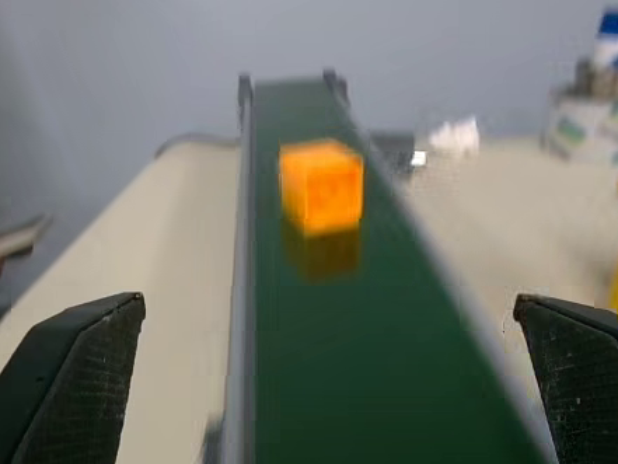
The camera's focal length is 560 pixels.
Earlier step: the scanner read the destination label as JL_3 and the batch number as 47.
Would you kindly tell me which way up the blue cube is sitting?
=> The cube is actually orange, not blue.
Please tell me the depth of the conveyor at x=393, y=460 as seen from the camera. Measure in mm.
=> 146
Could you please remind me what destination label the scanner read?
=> JL_3
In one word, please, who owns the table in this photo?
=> Unknown
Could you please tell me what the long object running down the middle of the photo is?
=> A green conveyor belt
